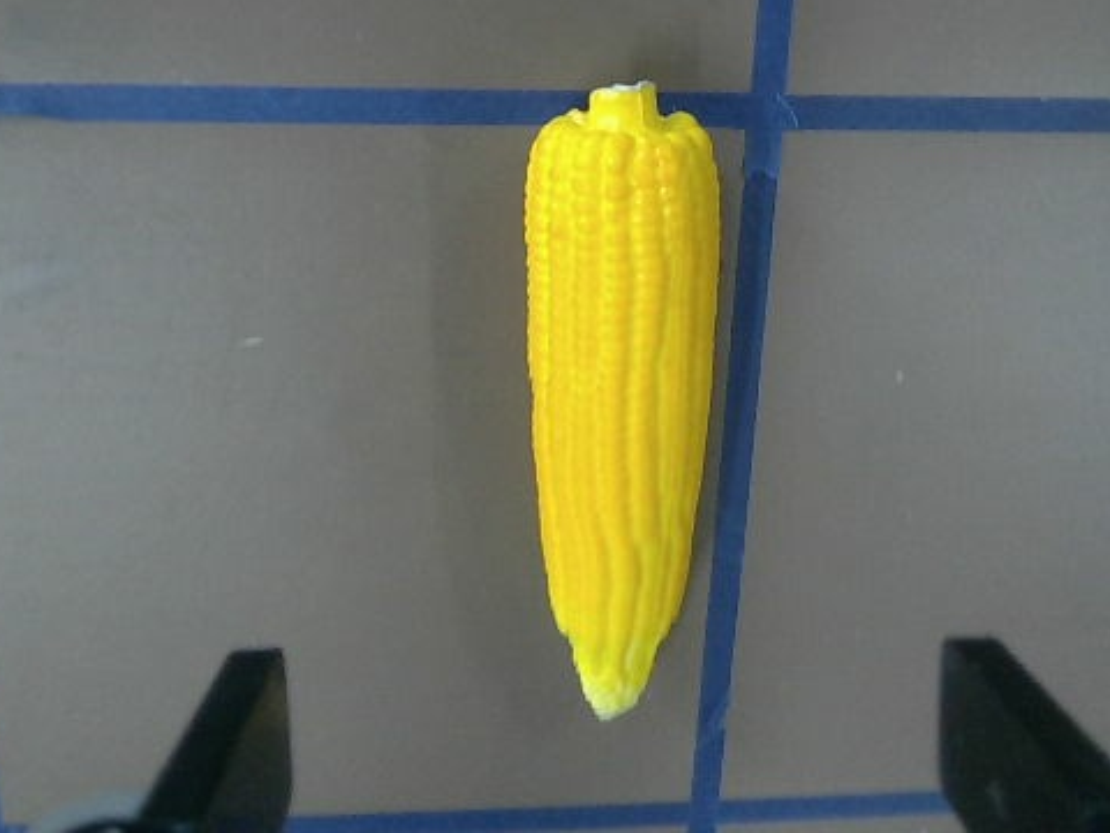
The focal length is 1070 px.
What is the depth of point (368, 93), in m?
0.290
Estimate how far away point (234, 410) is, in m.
0.312
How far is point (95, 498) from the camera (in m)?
0.317
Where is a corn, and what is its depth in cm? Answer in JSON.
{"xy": [620, 419], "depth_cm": 27.3}
